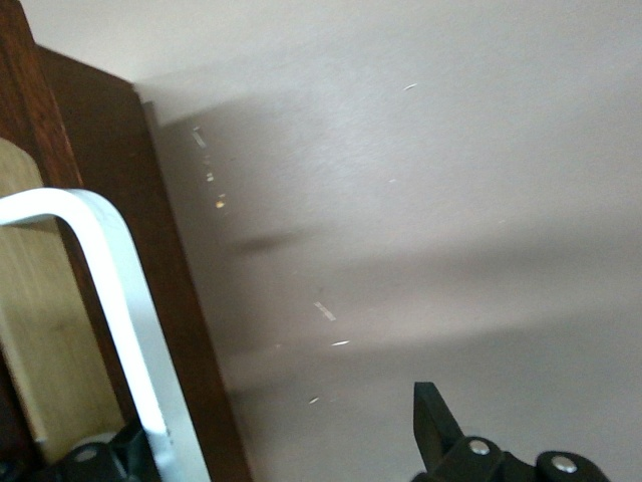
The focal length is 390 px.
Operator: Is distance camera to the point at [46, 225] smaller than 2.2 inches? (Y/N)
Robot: N
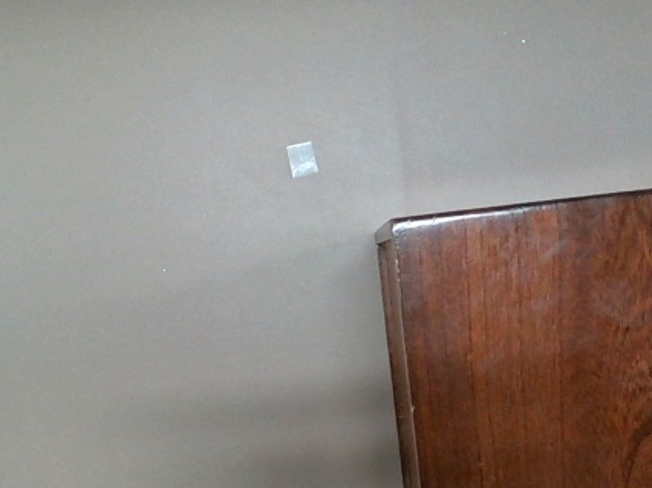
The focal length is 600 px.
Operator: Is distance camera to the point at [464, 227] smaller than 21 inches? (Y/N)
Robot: Y
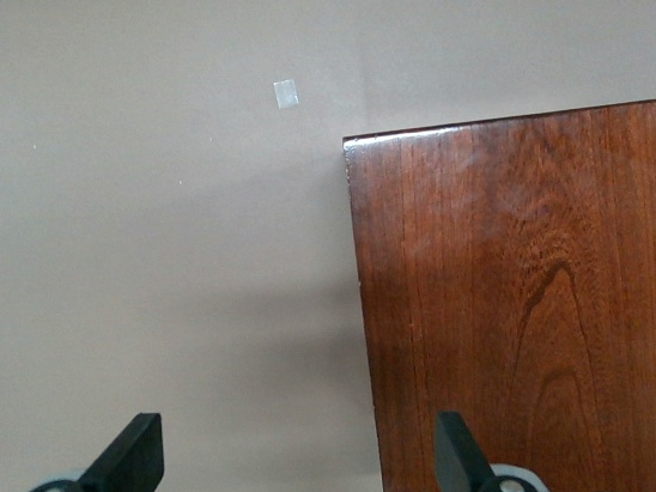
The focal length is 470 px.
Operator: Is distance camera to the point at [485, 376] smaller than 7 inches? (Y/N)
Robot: N
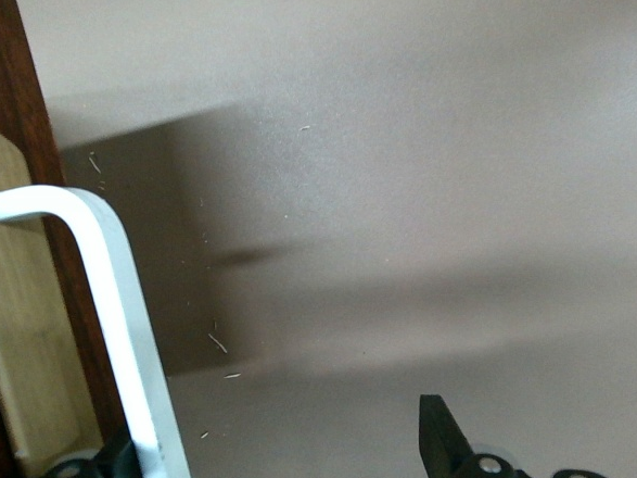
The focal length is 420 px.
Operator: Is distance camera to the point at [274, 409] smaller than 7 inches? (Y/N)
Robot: N
